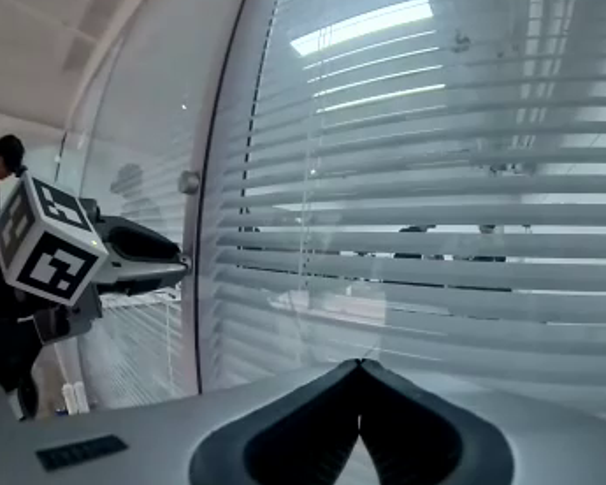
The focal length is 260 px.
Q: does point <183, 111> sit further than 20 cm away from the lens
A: yes
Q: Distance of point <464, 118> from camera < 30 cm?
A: yes
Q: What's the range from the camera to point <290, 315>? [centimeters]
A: 26.7 cm
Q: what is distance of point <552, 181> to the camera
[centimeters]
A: 13.0 cm
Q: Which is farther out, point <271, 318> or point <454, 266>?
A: point <271, 318>
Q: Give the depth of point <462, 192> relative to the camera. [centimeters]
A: 17.2 cm
